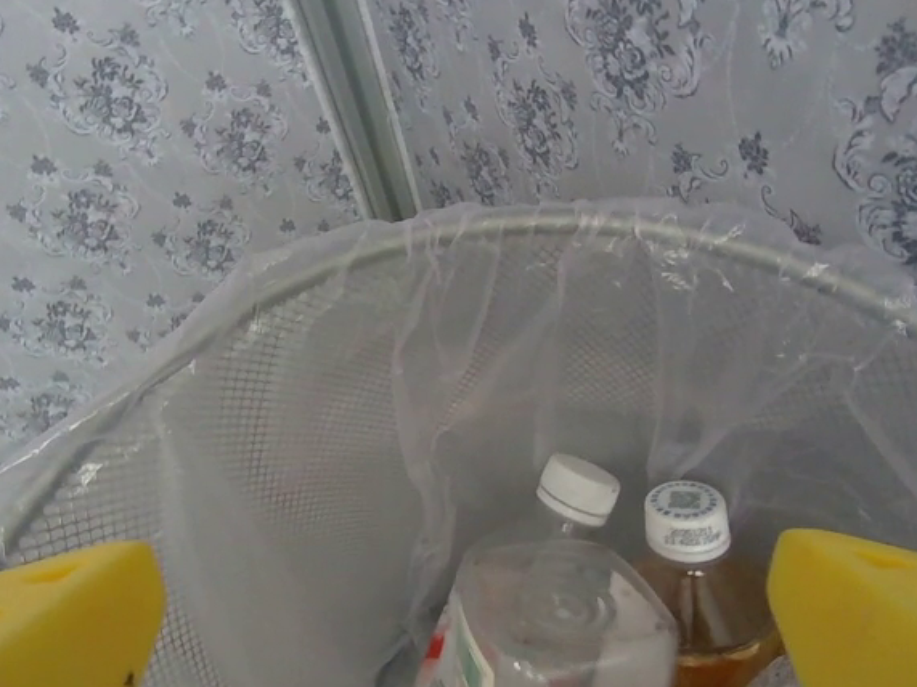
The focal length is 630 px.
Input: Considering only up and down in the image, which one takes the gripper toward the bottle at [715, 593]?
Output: down
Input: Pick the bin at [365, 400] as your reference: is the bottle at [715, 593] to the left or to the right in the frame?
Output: right
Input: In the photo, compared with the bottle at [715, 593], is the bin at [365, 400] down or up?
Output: up
